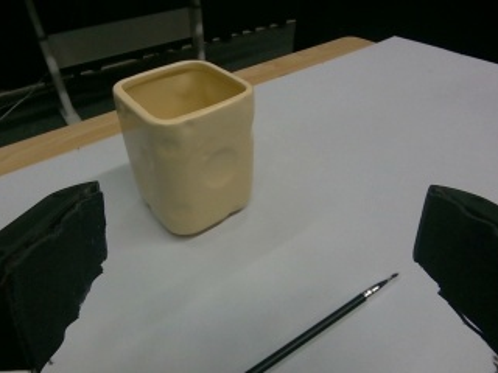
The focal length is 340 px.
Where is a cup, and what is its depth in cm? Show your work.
Location: (184, 103)
Edges: (174, 64), (217, 222)
Size in the image = sqrt((217 - 174)^2 + (222 - 64)^2) = 164 px
Physical size: about 13.1 cm
Distance from the camera = focal length * physical size / size in the image = 340 * 13.1 / 164 = 27.2 cm
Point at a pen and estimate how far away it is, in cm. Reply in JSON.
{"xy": [305, 338], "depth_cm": 21.3}
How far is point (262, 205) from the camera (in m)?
0.305
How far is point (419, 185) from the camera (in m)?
0.321
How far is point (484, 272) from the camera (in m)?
0.070
